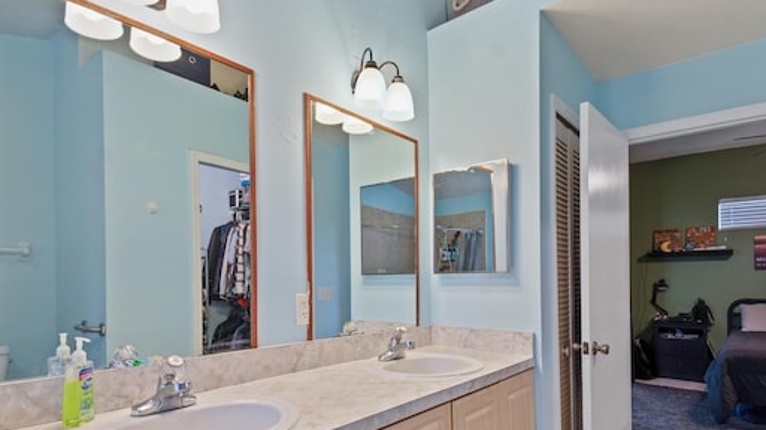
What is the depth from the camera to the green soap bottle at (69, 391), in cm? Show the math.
Edge pixels: (70, 363), (69, 427)
Actual size across the line of sight ≈ 14.9 cm
Apparent size = √((70 - 69)² + (427 - 363)²) = 64 px
Focal length ≈ 430 px
Depth = focal length · actual size / apparent size = 430 · 14.9 / 64 = 100.1 cm
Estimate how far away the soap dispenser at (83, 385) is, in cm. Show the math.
Edge pixels: (80, 336), (87, 421)
Actual size across the line of sight ≈ 20.3 cm
Apparent size = √((87 - 80)² + (421 - 336)²) = 85 px
Depth = focal length · actual size / apparent size = 430 · 20.3 / 85 = 102.7 cm
